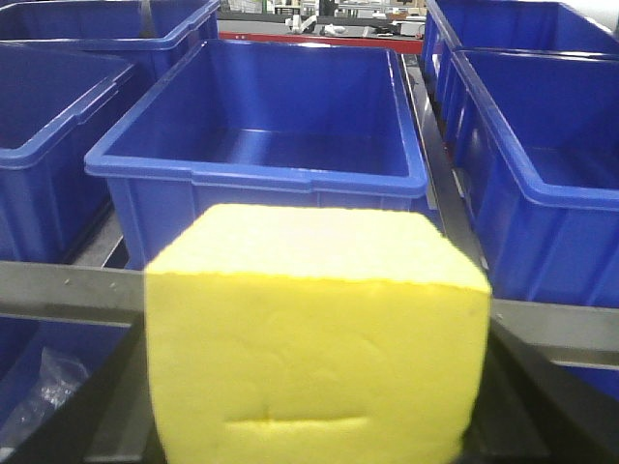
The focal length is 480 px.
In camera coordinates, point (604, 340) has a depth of 560 mm.
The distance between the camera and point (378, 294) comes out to 74 mm.
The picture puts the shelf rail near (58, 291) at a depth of 605 mm.
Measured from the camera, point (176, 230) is 490 mm away.
